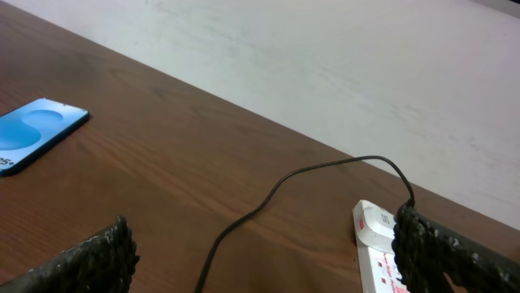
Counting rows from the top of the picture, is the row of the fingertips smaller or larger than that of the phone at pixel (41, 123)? larger
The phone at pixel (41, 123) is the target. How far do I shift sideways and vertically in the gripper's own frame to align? left: 0.286m / down: 0.045m
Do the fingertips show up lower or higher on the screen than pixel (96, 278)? higher
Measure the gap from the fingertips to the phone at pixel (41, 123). 0.382m
